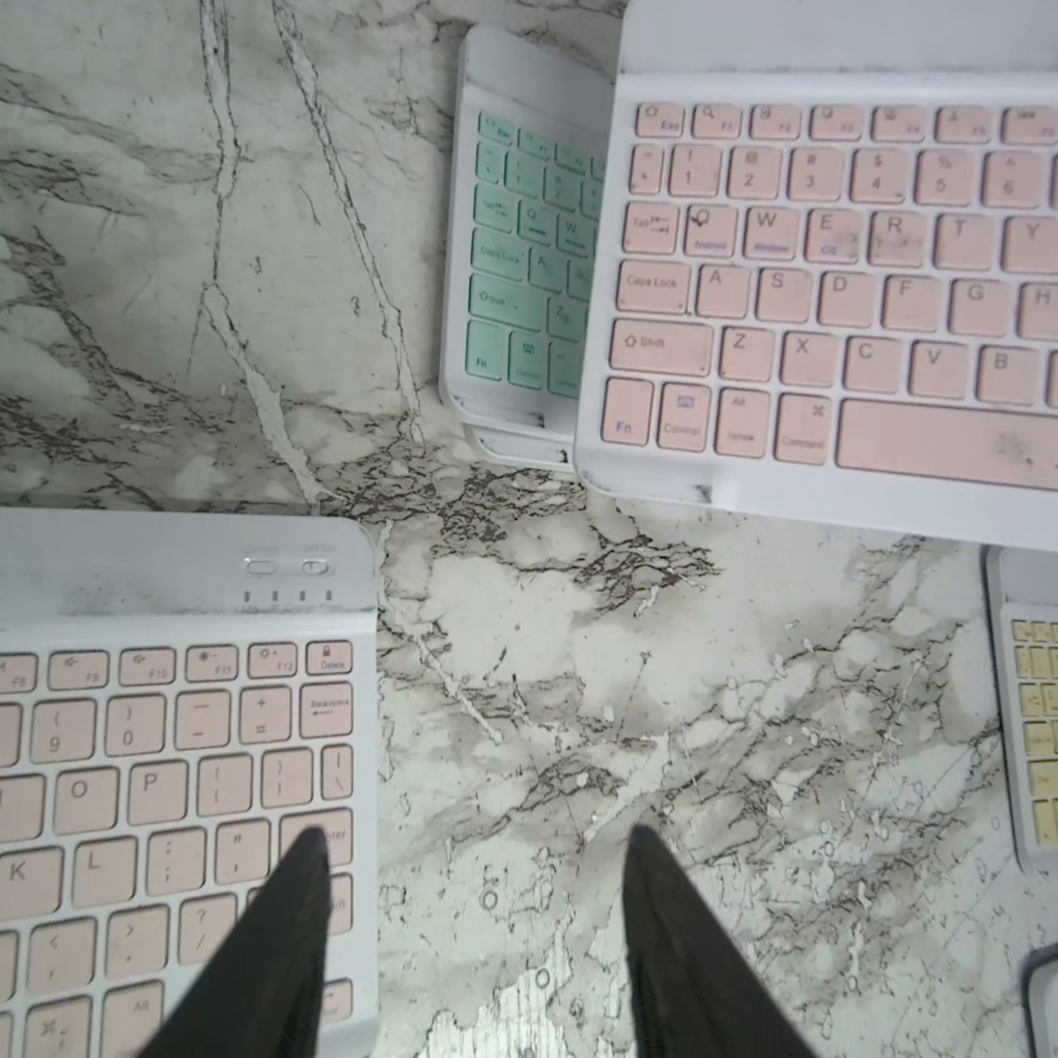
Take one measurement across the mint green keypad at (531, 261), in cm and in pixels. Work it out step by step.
Real size ≈ 10.2 cm
Opposite edges: (522, 388), (541, 132)
Apparent size = sqrt((541 - 522)^2 + (388 - 132)^2) = 257 px
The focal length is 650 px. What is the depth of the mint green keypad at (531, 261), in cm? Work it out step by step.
Distance = focal length * real size / apparent size = 650 * 10.2 / 257 = 25.8 cm
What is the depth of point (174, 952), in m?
0.169
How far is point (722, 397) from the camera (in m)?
0.187
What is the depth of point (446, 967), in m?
0.197
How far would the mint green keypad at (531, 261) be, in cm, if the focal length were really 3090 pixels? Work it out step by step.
Distance = focal length * real size / apparent size = 3090 * 10.2 / 257 = 122.6 cm
